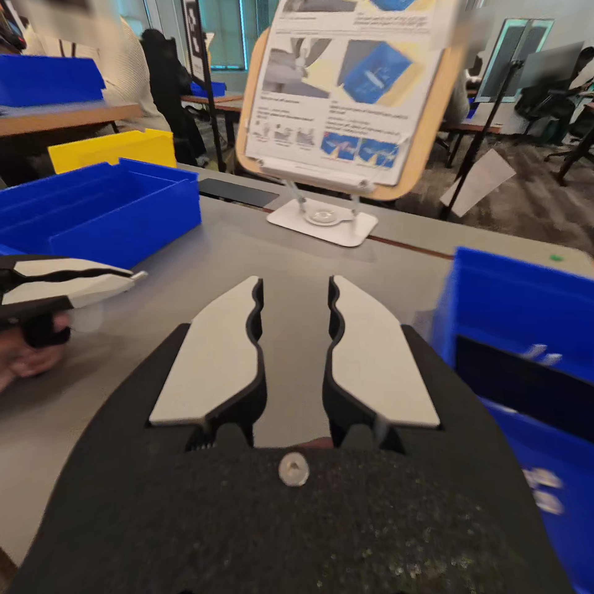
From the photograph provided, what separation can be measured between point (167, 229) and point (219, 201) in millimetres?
210

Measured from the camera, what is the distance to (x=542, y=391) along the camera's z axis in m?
0.231

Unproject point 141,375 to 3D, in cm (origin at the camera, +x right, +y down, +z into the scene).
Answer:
(-4.6, 2.3, 7.3)

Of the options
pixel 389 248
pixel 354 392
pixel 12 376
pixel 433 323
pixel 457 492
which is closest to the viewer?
pixel 457 492

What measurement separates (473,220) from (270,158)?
2481 millimetres

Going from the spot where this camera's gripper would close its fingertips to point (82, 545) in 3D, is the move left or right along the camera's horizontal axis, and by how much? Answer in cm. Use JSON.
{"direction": "left", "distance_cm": 3.4}

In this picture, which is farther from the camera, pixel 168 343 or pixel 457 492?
pixel 168 343

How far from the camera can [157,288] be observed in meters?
0.394

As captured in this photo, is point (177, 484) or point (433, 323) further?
point (433, 323)

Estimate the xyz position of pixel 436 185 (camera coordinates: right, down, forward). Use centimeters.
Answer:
(162.9, -130.3, 291.2)

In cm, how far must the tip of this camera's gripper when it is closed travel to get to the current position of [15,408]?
33.0

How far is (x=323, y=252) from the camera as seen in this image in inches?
19.07

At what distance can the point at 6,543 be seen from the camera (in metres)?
0.183

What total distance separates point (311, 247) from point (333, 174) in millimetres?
138

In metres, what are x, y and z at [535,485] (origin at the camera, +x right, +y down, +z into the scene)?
(0.210, 0.166, 0.219)

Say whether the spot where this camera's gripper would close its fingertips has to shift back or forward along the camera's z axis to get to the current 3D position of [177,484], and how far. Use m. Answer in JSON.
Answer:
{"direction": "back", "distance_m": 0.097}

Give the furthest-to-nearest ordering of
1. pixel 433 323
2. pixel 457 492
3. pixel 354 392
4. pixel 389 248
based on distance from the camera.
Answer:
pixel 389 248 > pixel 433 323 > pixel 354 392 > pixel 457 492

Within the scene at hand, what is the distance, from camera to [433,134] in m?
0.370

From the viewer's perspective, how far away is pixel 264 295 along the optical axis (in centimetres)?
39.1

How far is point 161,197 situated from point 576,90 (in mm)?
6396

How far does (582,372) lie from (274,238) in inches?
19.57

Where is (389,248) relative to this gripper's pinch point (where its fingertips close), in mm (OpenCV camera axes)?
(189, -88, 360)

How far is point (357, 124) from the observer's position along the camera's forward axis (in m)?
0.399

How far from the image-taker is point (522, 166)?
355.6cm

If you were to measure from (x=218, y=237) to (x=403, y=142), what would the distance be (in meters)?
0.369

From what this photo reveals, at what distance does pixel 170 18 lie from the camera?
4614 mm

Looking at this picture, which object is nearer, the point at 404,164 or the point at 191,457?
the point at 191,457
